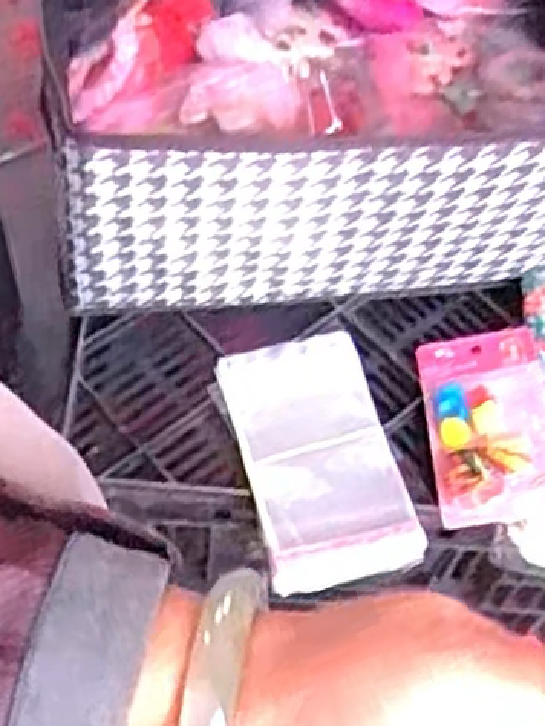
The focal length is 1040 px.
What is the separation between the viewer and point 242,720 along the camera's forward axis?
10.46 inches

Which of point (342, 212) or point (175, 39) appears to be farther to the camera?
point (175, 39)

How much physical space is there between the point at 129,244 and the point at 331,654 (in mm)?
424

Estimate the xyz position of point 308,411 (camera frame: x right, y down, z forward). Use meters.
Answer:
(0.024, 0.032, 0.702)

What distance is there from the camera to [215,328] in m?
0.742

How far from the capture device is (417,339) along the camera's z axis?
756mm

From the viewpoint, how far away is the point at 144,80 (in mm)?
763

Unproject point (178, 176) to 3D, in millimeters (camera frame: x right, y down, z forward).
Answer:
(-53, -105, 590)

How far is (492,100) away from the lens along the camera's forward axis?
78.2 cm

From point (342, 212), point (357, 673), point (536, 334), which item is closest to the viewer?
point (357, 673)

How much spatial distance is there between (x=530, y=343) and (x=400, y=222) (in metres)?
0.138

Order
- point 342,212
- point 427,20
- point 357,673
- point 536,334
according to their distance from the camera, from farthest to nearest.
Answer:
point 427,20 → point 536,334 → point 342,212 → point 357,673

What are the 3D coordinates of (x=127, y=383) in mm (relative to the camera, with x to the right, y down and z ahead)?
(-101, 14, 725)

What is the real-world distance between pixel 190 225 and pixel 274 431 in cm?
15.1

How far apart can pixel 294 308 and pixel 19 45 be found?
0.568 meters

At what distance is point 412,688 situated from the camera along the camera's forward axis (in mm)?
256

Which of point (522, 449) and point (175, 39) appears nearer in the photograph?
point (522, 449)

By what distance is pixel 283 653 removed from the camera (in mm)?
269

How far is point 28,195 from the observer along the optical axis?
1119 millimetres

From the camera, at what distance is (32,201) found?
1127mm

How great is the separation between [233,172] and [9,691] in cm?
38.2

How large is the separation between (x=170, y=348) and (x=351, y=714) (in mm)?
494

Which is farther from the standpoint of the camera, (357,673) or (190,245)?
(190,245)
